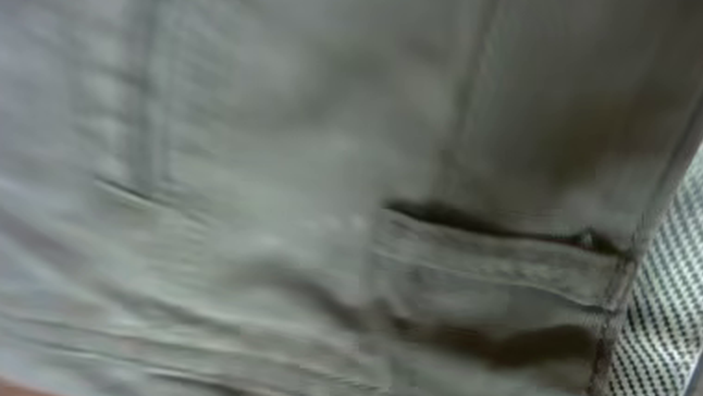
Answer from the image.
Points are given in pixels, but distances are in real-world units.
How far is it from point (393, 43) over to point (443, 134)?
about 2.5 centimeters
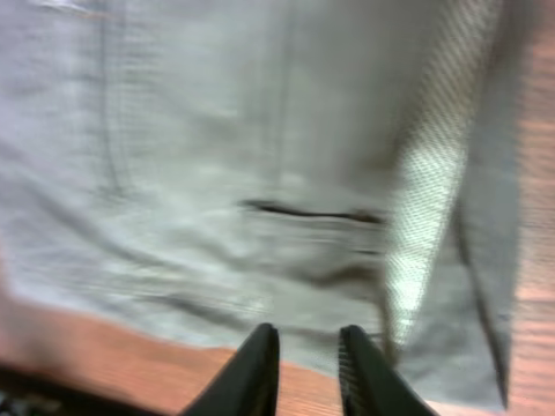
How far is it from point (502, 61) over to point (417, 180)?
about 4.9 centimeters
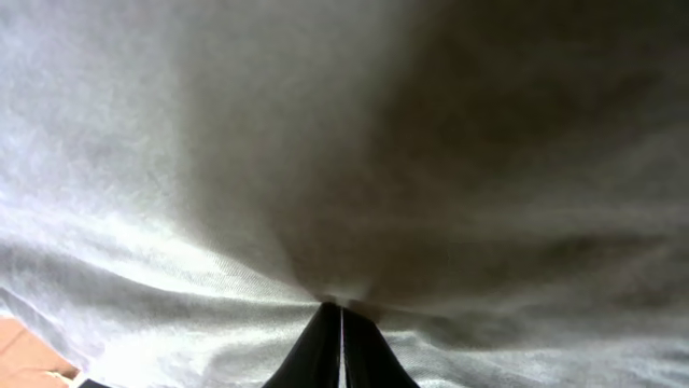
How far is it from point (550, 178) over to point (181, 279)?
about 11.4 centimeters
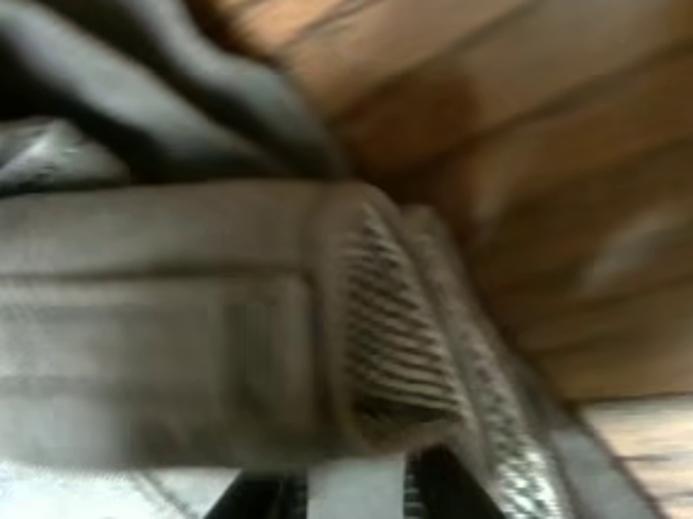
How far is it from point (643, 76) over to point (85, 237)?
about 6.3 centimeters
